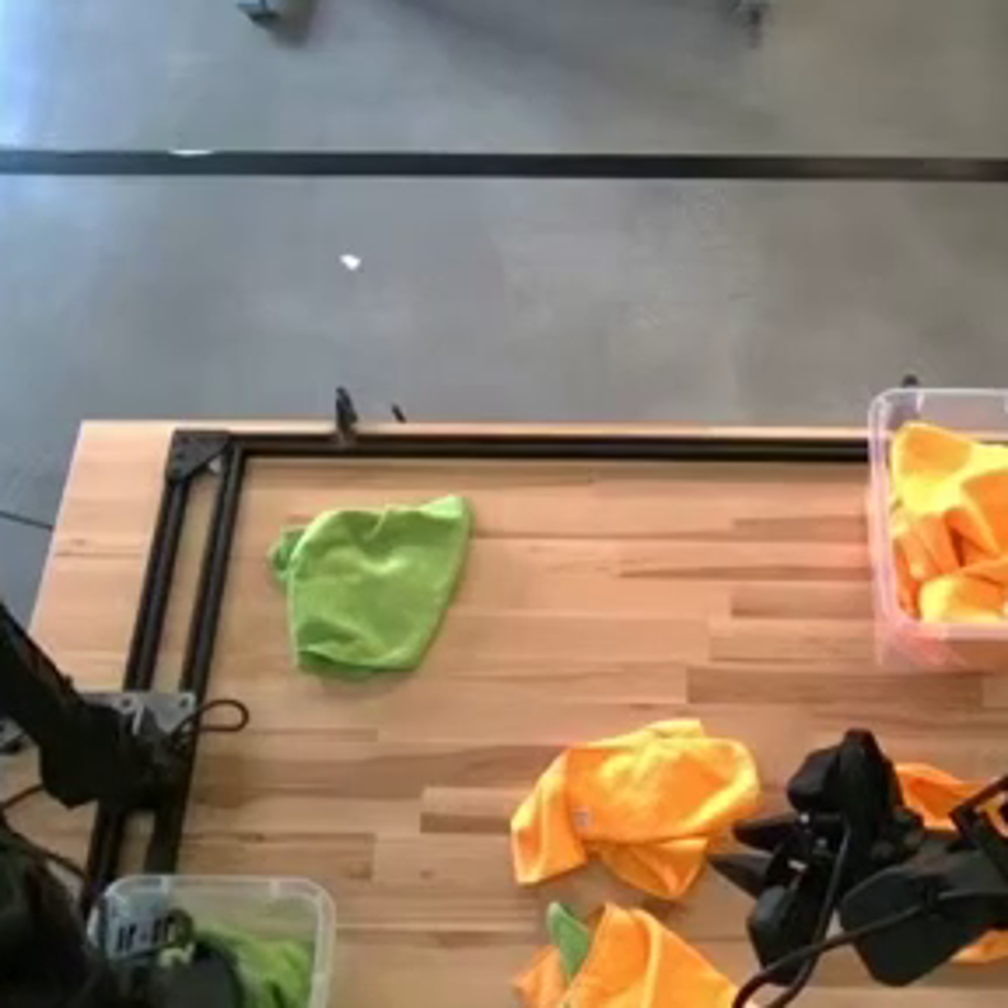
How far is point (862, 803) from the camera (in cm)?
68.5
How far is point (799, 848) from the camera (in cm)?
77.1
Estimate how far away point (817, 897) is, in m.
0.698
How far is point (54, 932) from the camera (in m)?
0.642
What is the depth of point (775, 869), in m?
0.707
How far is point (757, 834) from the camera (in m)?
0.781
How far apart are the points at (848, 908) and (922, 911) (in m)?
0.126
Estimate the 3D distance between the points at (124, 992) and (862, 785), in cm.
49.3
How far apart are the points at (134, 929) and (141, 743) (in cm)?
17.2
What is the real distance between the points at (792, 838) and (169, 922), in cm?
45.4
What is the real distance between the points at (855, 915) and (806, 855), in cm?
6.7
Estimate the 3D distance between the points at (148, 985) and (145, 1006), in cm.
1.5
